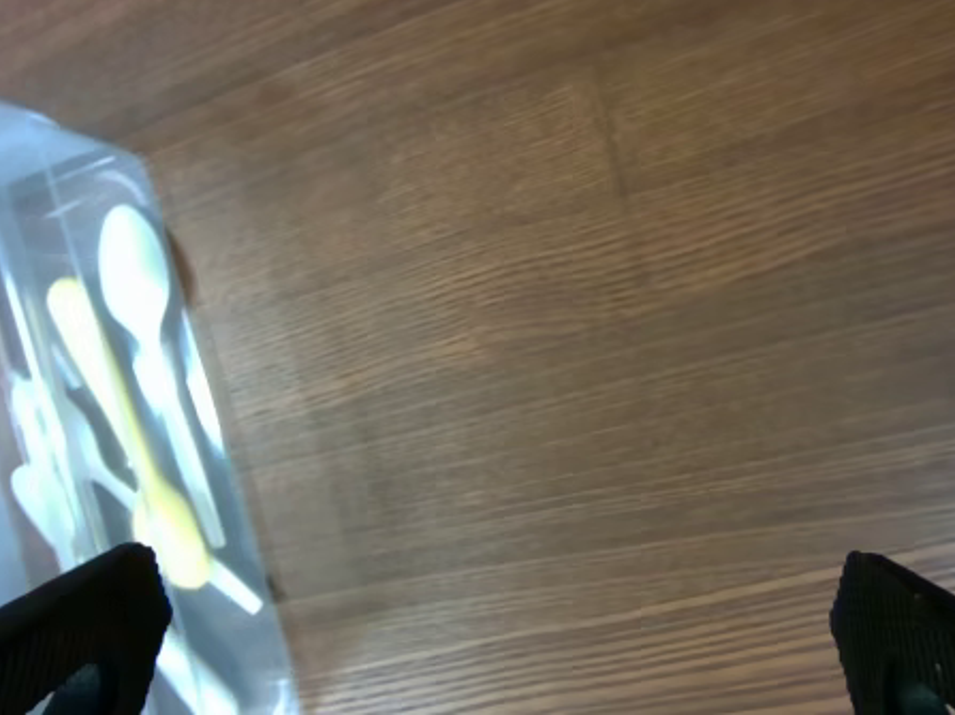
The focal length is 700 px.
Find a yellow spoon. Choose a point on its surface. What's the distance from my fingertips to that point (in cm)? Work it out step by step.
Where the fingertips would meet: at (496, 582), depth ≈ 9.5 cm
Yellow spoon: at (165, 519), depth ≈ 31.7 cm
Forward = object depth - fingertip depth = 31.7 - 9.5 = 22.2 cm
Right of the fingertips ≈ -15.3 cm
Down from the fingertips ≈ 5.3 cm
Straight-line distance = √(forward² + right² + down²) = √(22.2² + (-15.3)² + 5.3²) = 27.5 cm
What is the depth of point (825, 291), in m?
0.269
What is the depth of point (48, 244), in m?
0.339
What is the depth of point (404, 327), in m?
0.304
